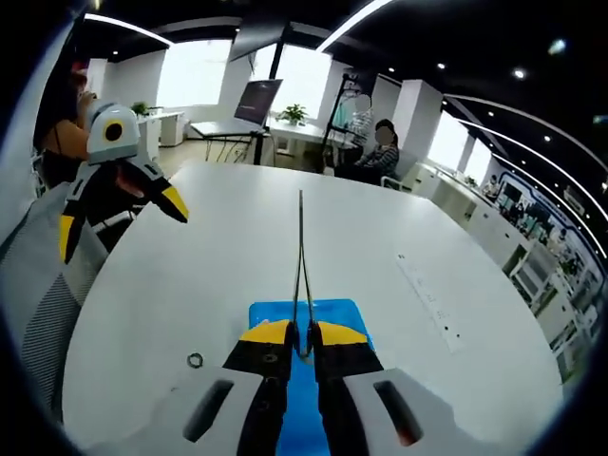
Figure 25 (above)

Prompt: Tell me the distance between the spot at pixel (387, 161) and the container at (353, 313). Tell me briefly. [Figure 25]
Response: Looks like 202.3 centimetres.

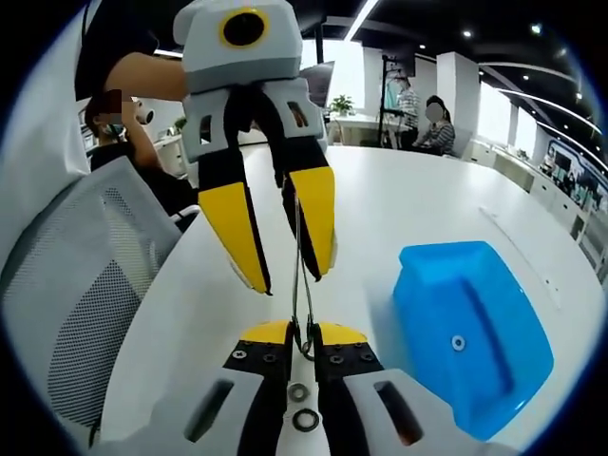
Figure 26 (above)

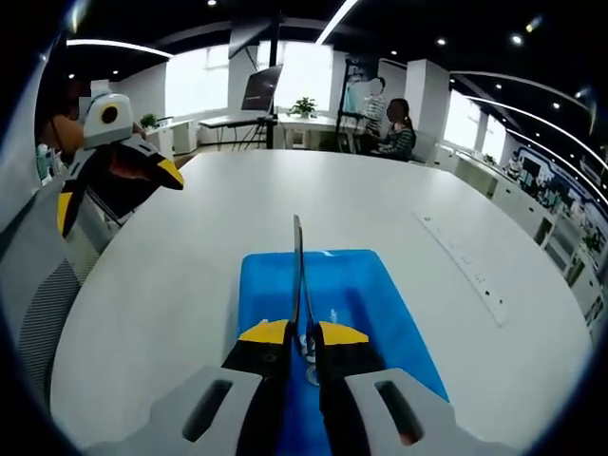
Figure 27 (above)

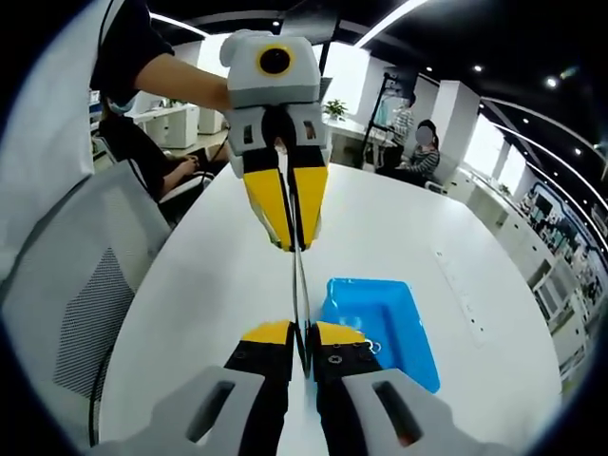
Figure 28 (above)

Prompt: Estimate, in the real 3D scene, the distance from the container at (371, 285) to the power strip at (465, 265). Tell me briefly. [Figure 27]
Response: 21.0 centimetres

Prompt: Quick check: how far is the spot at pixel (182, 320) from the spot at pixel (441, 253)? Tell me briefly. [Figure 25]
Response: Roughly 61.9 centimetres.

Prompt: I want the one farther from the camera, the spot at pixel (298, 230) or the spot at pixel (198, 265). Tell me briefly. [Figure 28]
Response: Looks like the spot at pixel (198, 265).

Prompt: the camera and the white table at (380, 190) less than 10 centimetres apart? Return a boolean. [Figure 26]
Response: false

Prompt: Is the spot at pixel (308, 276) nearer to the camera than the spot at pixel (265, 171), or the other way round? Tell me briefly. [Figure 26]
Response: That's the spot at pixel (308, 276).

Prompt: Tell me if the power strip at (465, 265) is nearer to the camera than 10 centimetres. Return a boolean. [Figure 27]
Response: false

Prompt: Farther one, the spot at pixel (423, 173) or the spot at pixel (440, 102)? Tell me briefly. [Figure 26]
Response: The spot at pixel (440, 102) is more distant.

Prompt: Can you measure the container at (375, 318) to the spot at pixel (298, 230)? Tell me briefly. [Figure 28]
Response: The distance is about 22.5 centimetres.

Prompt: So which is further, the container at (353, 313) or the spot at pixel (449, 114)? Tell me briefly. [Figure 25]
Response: Looks like the spot at pixel (449, 114).

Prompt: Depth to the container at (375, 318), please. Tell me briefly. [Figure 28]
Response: That's 25.9 centimetres.

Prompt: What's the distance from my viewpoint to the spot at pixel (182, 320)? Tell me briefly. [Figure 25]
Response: Maybe 19.5 centimetres.

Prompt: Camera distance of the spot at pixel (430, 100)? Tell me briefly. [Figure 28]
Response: It's roughly 314.5 centimetres from the lens.

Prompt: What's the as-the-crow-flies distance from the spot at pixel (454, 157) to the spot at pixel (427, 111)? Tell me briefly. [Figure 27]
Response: I'd say 149.6 centimetres.

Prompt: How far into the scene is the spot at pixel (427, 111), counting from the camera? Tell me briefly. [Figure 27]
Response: About 287.2 centimetres from the camera.

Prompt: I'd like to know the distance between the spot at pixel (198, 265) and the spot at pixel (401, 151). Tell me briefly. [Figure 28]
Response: The distance is about 244.5 centimetres.

